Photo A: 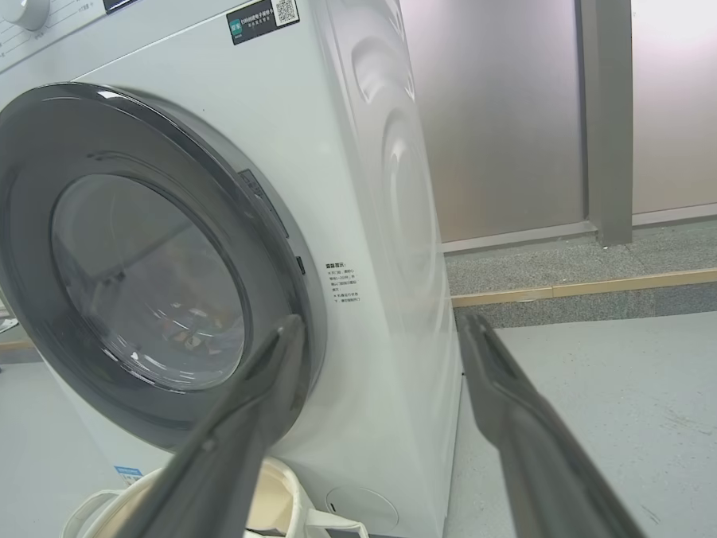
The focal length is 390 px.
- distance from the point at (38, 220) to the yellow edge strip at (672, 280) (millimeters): 1254
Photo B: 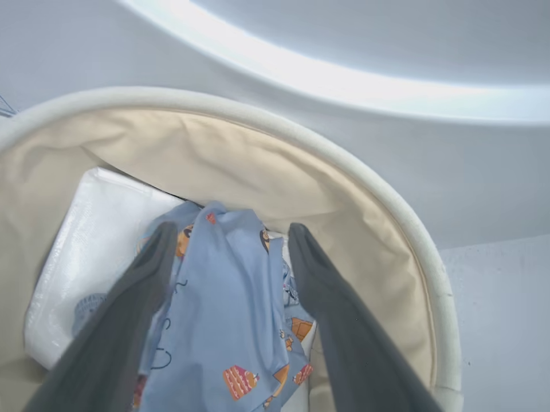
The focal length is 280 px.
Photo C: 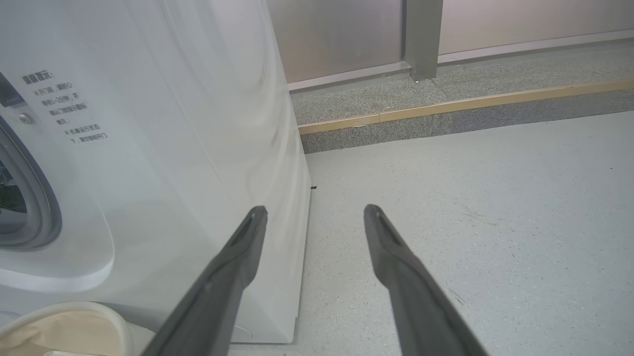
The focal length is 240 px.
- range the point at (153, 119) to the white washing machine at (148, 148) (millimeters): 21
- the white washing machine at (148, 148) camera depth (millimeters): 165
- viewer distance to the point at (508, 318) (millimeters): 385
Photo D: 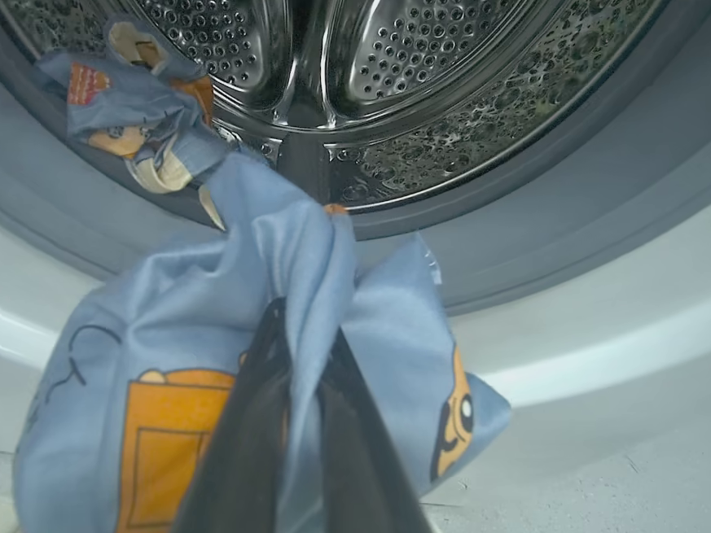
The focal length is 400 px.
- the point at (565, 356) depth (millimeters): 226
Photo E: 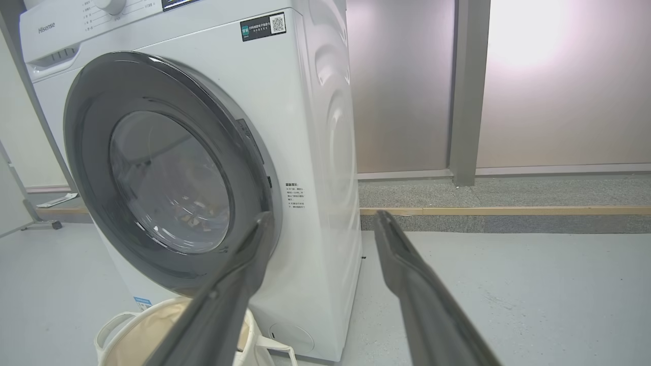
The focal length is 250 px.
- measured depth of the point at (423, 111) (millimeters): 1214
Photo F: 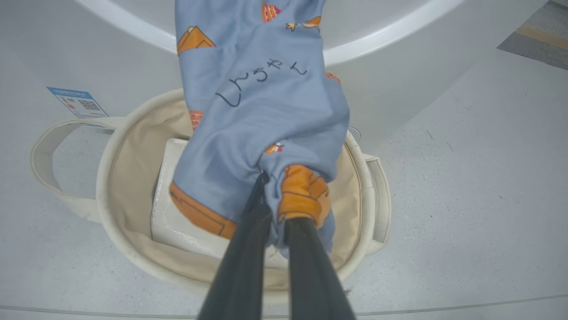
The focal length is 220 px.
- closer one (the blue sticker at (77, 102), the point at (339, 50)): point at (339, 50)
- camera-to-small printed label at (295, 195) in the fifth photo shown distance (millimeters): 433
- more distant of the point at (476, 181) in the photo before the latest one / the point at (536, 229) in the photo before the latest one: point at (476, 181) in the photo before the latest one
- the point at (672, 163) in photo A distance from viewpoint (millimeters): 1064
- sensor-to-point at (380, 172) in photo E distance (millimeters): 1376
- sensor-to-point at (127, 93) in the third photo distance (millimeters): 149
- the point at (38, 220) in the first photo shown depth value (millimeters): 504
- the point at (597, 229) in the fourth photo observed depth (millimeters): 160
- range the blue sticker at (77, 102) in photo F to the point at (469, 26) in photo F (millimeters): 554
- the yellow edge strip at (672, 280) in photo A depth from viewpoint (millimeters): 913
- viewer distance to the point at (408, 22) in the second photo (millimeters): 136
